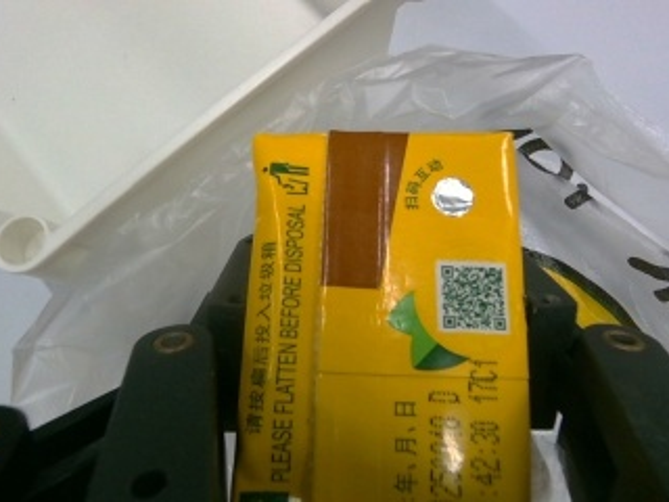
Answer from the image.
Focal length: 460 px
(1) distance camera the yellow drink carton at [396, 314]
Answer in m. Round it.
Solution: 0.07 m
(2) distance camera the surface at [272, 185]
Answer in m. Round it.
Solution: 0.08 m
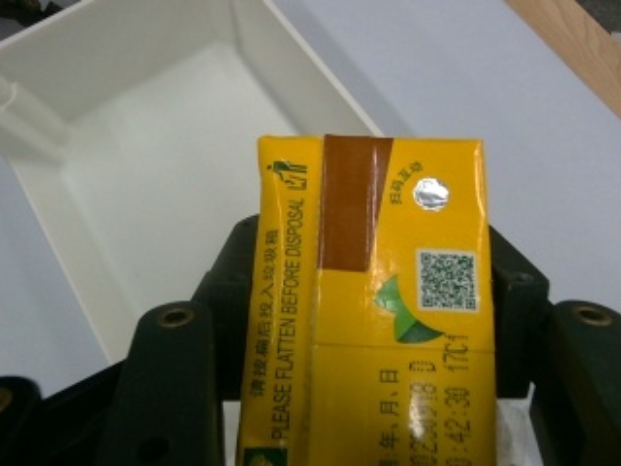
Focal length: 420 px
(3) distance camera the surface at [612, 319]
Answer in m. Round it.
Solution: 0.07 m
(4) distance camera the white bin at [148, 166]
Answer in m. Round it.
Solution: 0.33 m
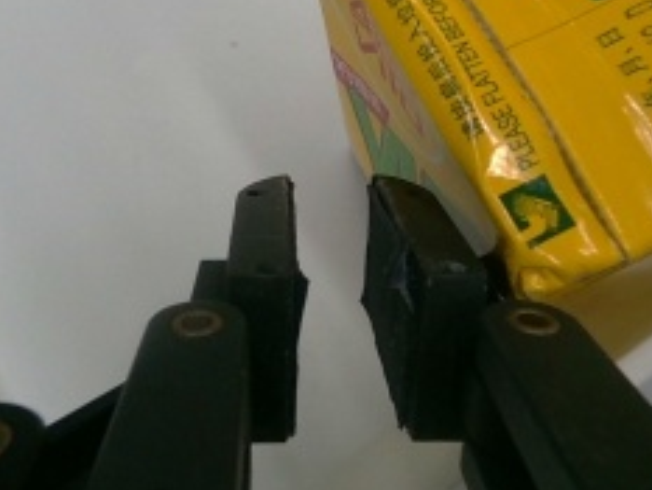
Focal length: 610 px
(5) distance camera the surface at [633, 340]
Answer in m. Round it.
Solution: 0.09 m
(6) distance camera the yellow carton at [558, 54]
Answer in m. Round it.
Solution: 0.09 m
